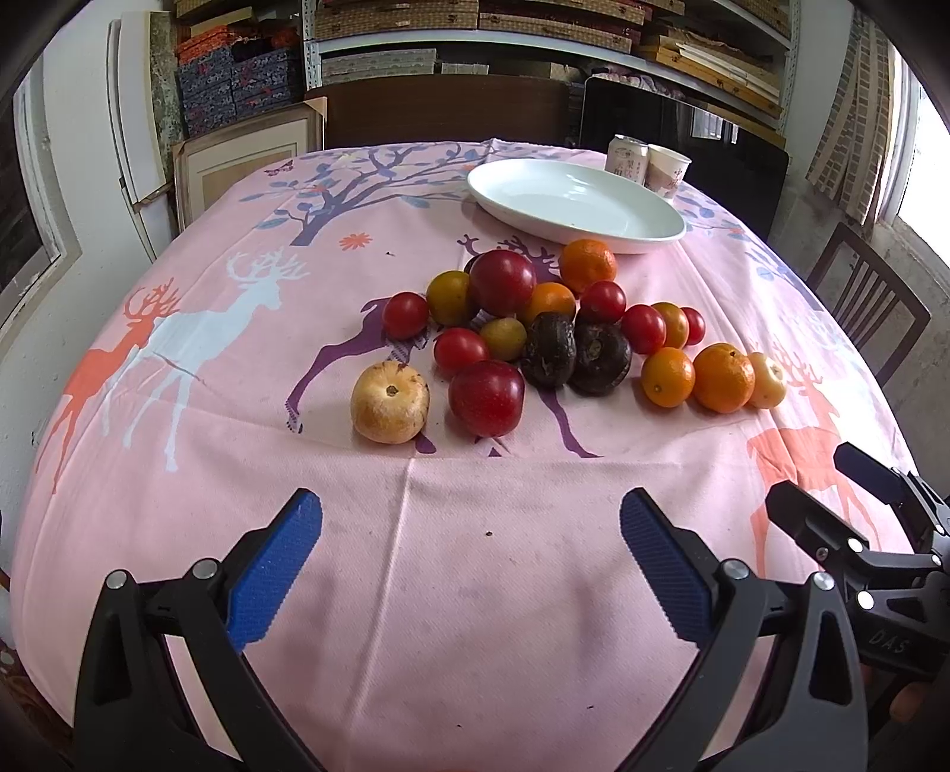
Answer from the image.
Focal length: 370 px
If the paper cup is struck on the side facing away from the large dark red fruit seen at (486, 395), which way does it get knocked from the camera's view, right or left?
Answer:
left
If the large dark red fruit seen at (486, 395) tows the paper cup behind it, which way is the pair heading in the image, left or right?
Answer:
left
